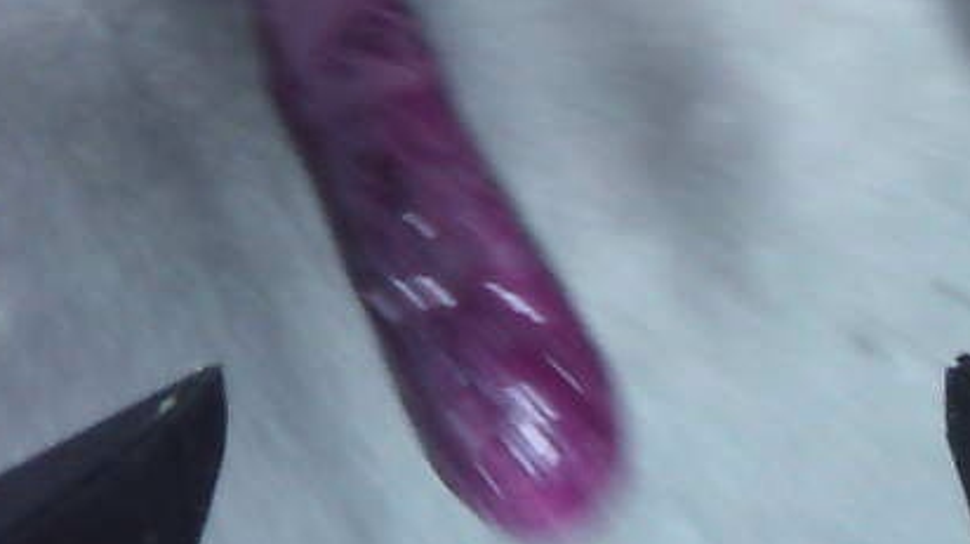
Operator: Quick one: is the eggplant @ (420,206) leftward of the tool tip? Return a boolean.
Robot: True
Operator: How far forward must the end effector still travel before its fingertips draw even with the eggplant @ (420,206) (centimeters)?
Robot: 7.2 centimeters.
